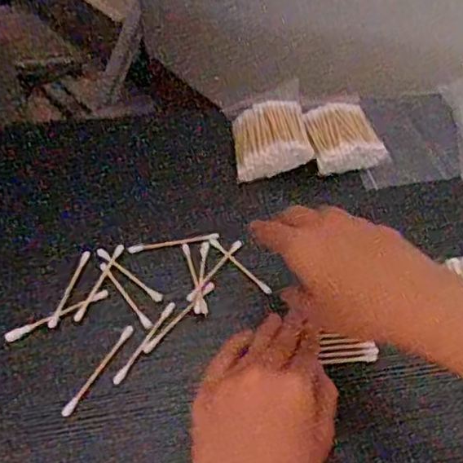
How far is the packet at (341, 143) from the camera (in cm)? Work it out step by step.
Edges: (335, 102), (355, 170)
Physical size ~ 6.5 cm
Size in the image = sqrt((355 - 335)**2 + (170 - 102)**2) = 71 px
Focal length ~ 580 px
Distance = focal length * physical size / size in the image = 580 * 6.5 / 71 = 53.1 cm
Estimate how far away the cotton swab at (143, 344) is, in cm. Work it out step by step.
Edges: (174, 302), (113, 384)
Physical size ~ 7.0 cm
Size in the image = sqrt((174 - 113)**2 + (384 - 302)**2) = 102 px
Distance = focal length * physical size / size in the image = 580 * 7.0 / 102 = 39.8 cm
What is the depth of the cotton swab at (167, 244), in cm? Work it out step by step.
Edges: (126, 250), (219, 235)
Physical size ~ 7.2 cm
Size in the image = sqrt((219 - 126)**2 + (250 - 235)**2) = 94 px
Distance = focal length * physical size / size in the image = 580 * 7.2 / 94 = 44.4 cm
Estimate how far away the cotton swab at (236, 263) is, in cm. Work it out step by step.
Edges: (210, 239), (271, 294)
Physical size ~ 6.3 cm
Size in the image = sqrt((271 - 210)**2 + (294 - 239)**2) = 82 px
Distance = focal length * physical size / size in the image = 580 * 6.3 / 82 = 44.6 cm
